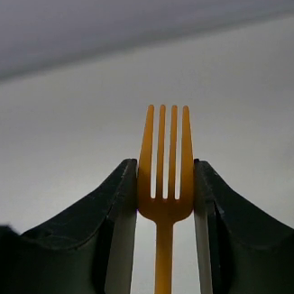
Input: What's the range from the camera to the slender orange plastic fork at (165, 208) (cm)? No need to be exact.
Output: approximately 14cm
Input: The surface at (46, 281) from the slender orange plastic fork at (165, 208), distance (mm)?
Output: approximately 88mm
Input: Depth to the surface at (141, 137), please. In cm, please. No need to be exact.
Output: approximately 49cm
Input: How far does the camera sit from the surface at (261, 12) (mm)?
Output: approximately 491mm
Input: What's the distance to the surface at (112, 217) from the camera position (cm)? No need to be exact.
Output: approximately 9cm
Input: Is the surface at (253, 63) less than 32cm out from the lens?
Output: nope
